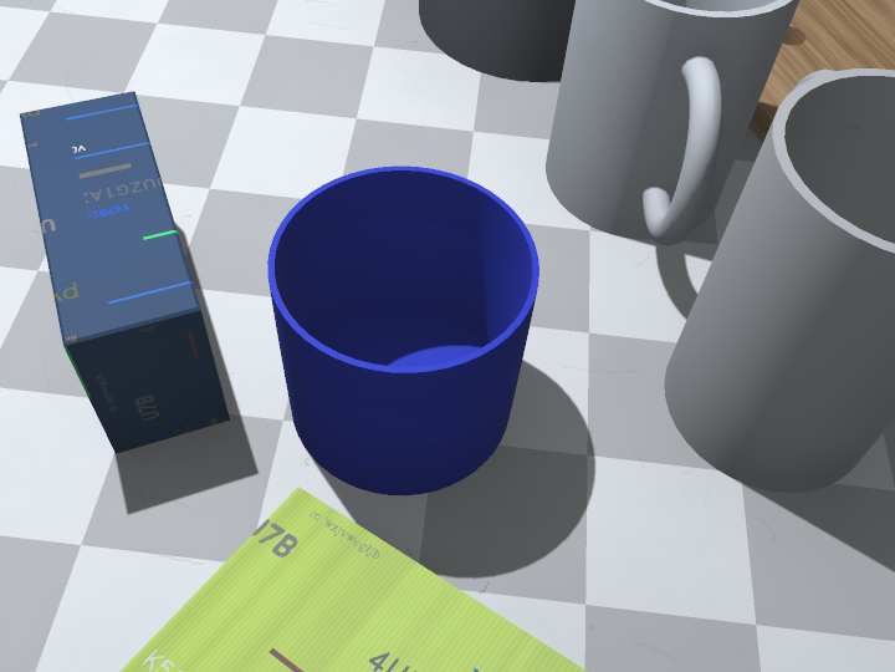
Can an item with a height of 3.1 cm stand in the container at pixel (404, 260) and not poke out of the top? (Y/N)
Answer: Y
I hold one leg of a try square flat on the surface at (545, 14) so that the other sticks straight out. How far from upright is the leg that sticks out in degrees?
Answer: ~90°
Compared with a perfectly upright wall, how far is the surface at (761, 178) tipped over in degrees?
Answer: ~0°
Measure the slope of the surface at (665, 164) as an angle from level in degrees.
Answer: ~90°
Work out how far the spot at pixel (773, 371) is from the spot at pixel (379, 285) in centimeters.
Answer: ~13.1 cm
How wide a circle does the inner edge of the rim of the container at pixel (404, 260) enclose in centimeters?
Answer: ~7.1 cm
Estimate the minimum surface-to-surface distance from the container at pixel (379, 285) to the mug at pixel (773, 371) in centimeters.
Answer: ~5.2 cm
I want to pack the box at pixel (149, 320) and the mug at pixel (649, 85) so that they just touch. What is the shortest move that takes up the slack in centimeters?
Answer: ~14.5 cm
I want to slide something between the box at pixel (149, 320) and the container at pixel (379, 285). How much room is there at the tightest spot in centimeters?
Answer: ~1.9 cm
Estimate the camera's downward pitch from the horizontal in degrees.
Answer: ~54°
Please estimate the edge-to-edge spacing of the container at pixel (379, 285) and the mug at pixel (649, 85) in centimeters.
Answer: ~5.7 cm
